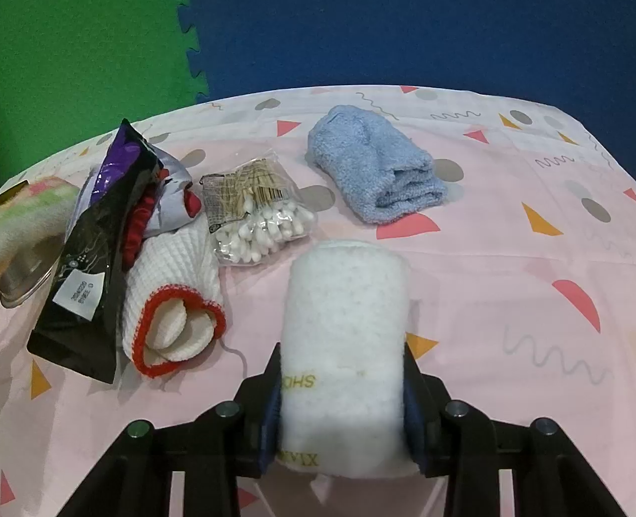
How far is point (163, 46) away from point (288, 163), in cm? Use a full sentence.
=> The straight-line distance between point (163, 46) and point (288, 163) is 32.6 centimeters.
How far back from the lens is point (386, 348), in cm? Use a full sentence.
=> The depth of point (386, 348) is 9.1 centimeters.
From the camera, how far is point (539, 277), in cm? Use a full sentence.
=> Seen from the camera, point (539, 277) lies at a depth of 13.8 centimeters.
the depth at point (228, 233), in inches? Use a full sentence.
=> Looking through the camera, point (228, 233) is about 5.9 inches away.
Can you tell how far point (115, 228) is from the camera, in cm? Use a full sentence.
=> In this image, the depth of point (115, 228) is roughly 12.5 centimeters.
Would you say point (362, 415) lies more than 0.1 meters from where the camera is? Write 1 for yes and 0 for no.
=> 0
